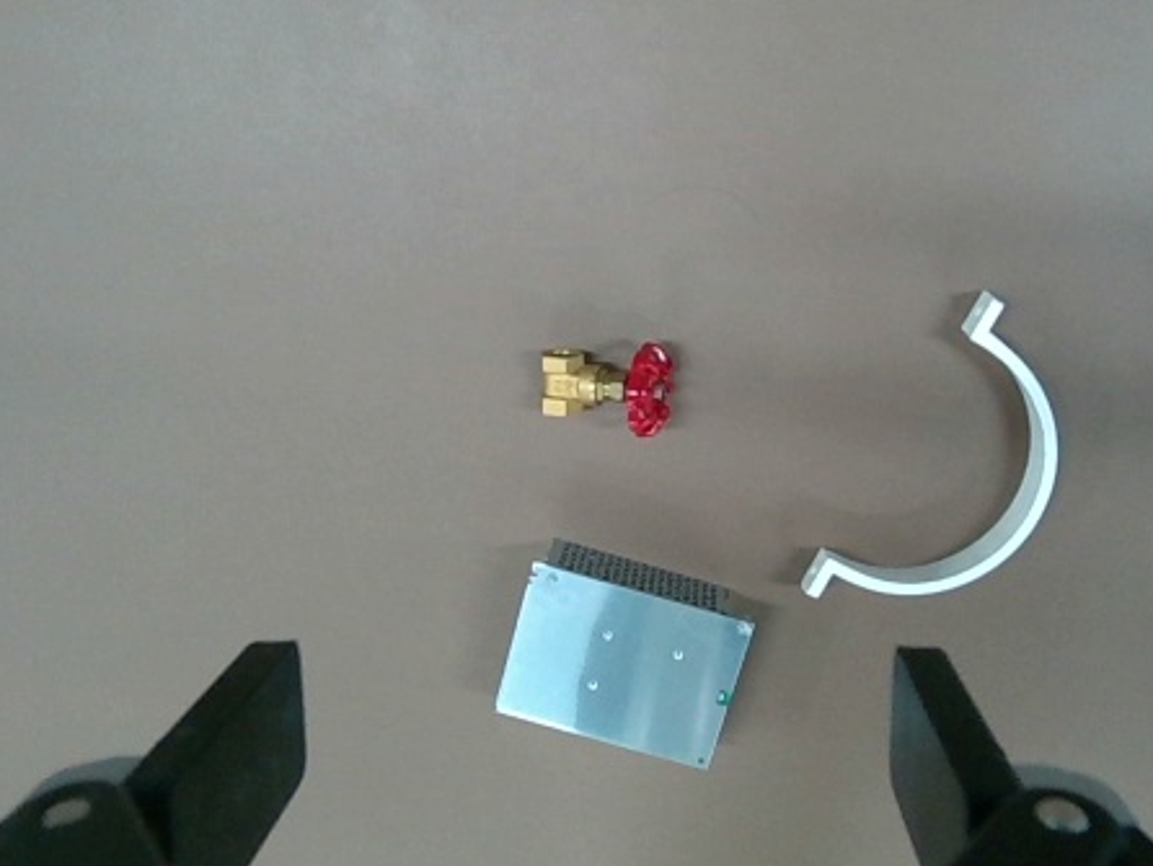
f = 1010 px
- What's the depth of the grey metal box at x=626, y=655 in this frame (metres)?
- 0.570 metres
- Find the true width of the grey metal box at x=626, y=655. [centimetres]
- 12.8 centimetres
